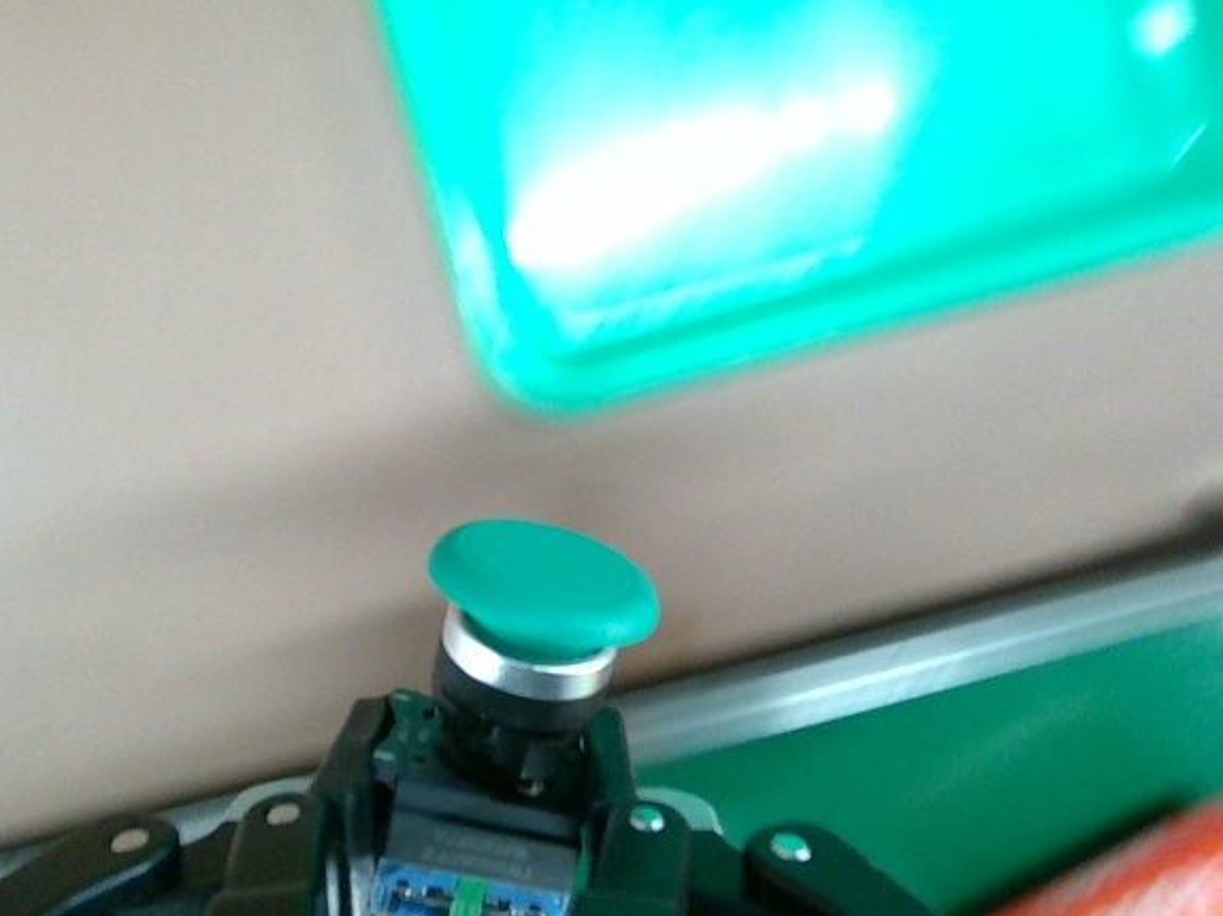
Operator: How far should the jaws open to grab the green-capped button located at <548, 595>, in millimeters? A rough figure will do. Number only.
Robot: 37
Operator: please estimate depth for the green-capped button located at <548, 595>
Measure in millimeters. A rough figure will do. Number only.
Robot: 138
